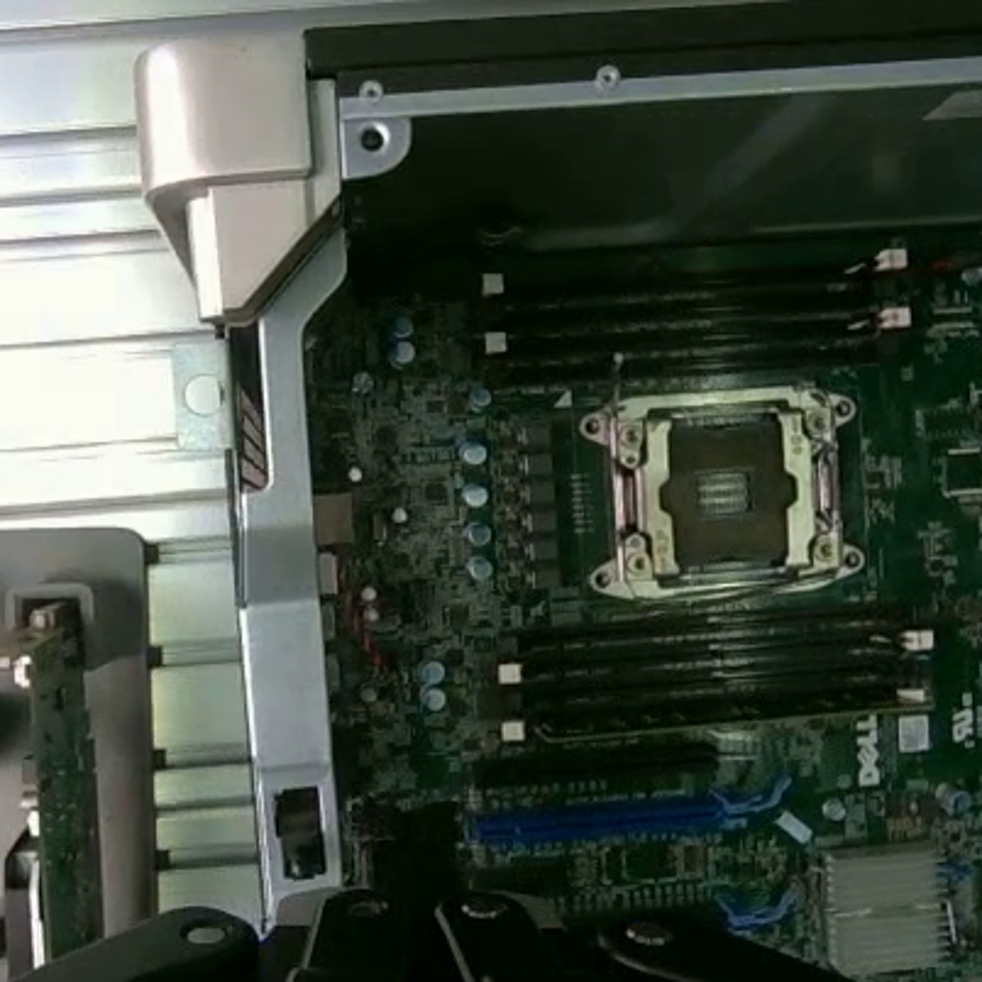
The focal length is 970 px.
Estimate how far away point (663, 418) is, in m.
0.34
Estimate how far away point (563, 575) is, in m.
0.35
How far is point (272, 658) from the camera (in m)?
0.20
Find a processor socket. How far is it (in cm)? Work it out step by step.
Location: (724, 487)
Endpoints: (611, 500), (838, 485)
Span in the image = √((838 − 611)² + (500 − 485)²) = 227 px
Actual span ≈ 8.4 cm
Depth = focal length × actual span ÷ span in the image = 970 × 8.4 ÷ 227 = 35.9 cm
